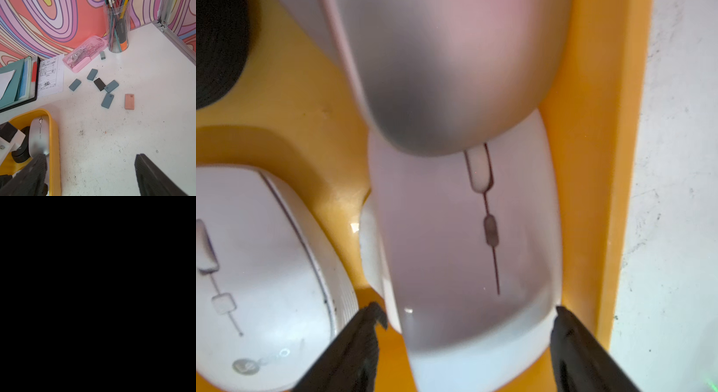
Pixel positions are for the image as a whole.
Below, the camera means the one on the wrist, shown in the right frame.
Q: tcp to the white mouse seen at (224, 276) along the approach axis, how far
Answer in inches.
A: ~0.5 inches.
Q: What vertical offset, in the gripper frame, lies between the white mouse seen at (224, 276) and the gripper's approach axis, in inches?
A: 0.3 inches up.
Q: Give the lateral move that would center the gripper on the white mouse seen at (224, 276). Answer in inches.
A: 3.3 inches left.
